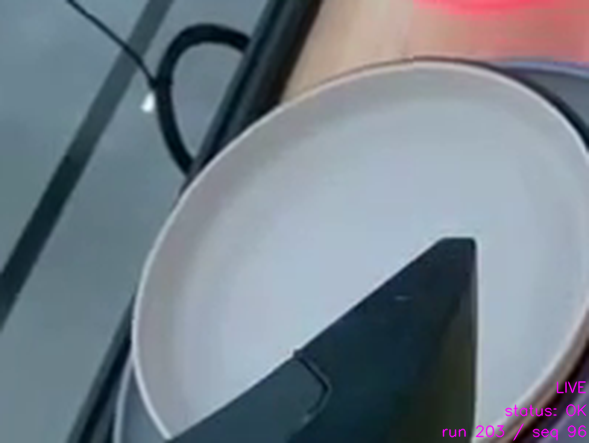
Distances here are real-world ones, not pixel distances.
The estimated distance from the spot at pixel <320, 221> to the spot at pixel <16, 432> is 58 inches.
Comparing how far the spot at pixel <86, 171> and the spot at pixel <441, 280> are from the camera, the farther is the spot at pixel <86, 171>.
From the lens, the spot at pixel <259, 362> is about 15 inches away.
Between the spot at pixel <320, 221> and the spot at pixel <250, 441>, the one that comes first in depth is the spot at pixel <250, 441>.
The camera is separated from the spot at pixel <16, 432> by 69 inches.
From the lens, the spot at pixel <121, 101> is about 82 inches away.
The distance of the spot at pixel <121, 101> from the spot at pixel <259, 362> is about 69 inches.
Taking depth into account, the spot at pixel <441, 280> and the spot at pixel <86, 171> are 78 inches apart.
